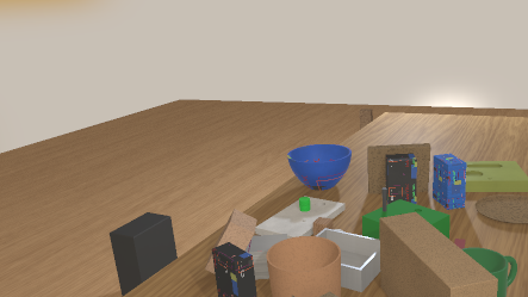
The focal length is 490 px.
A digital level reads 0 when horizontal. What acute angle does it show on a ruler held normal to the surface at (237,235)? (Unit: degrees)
0
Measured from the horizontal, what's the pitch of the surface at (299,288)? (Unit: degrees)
87
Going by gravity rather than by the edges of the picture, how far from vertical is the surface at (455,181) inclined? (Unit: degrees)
0
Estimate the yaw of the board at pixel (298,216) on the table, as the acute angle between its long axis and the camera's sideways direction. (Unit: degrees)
52
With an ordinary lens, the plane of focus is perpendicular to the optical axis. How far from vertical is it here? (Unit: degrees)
16
